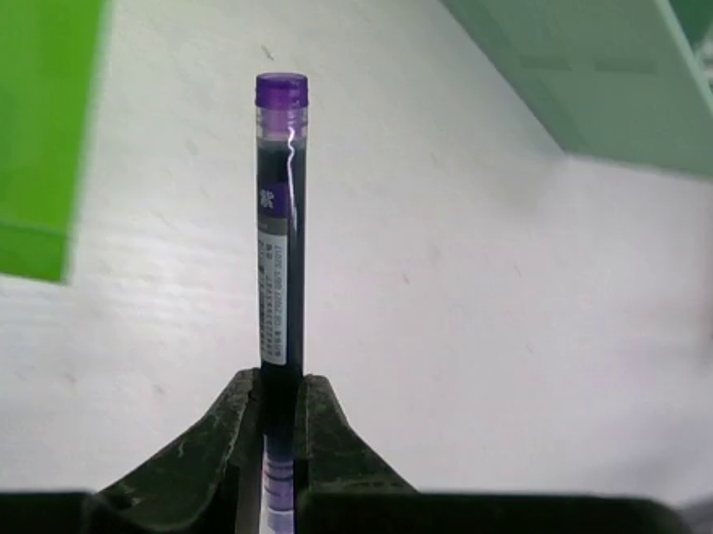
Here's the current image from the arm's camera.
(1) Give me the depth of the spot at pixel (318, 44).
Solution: 0.240 m.
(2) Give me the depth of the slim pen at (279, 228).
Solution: 0.123 m.
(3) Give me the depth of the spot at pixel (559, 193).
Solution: 0.355 m.
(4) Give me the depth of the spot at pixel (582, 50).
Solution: 0.252 m.
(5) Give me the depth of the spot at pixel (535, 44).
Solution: 0.265 m.
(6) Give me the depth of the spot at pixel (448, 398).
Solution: 0.349 m.
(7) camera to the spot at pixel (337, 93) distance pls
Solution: 0.251 m.
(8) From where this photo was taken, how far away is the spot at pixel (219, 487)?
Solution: 0.077 m.
